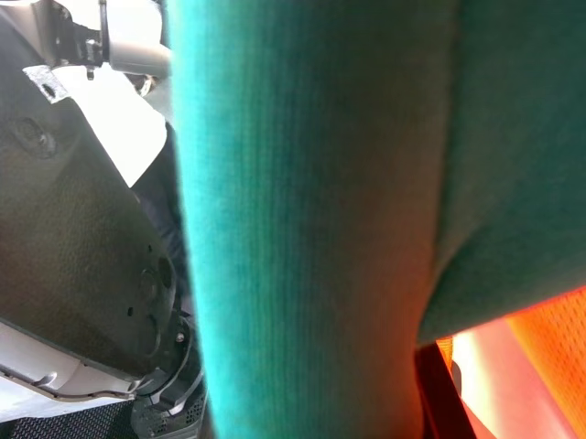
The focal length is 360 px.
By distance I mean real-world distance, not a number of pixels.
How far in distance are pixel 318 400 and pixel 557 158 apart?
0.07m

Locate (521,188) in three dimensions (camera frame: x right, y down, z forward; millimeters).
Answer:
(48, -6, 74)

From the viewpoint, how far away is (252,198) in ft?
0.20

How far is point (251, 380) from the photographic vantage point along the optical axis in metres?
0.07

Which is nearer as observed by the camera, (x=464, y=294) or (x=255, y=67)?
(x=255, y=67)

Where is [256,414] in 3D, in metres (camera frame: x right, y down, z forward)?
(-0.006, 0.037, 0.068)

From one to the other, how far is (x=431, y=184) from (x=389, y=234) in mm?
13

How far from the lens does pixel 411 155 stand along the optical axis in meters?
0.07

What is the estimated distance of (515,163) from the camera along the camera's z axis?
0.07m

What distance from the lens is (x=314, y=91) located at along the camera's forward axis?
0.06 metres

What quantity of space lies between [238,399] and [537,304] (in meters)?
0.07

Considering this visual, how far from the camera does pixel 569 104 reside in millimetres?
68

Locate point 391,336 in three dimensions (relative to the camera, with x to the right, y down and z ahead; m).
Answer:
(0.020, 0.023, 0.071)

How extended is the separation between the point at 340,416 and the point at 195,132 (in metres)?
0.06

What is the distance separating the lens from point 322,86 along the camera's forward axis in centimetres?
5.7

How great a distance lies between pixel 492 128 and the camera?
2.73 inches

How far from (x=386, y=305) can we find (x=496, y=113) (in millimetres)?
42

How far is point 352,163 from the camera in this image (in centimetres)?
6.1
